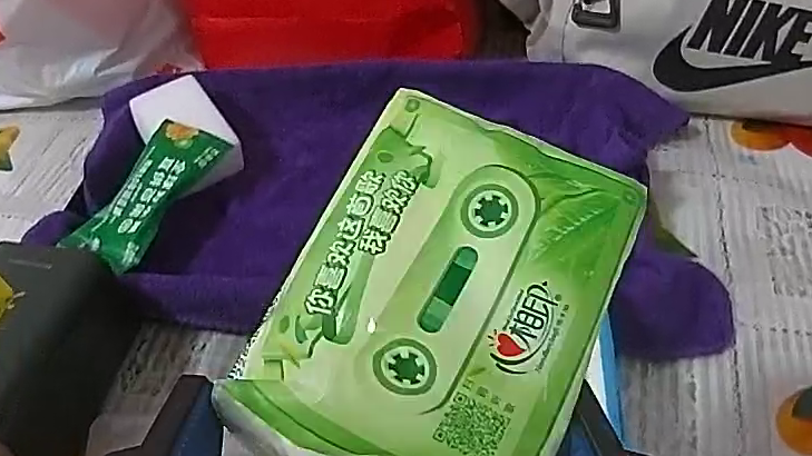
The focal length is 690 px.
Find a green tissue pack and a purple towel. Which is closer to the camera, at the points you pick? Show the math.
Green tissue pack: pixel (402, 390), depth: about 10.6 cm
Purple towel: pixel (285, 195), depth: about 42.8 cm
Comparison: 10.6 < 42.8
Closer: green tissue pack
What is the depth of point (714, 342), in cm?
31.3
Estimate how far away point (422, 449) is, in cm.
10.2
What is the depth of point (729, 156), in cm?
42.3
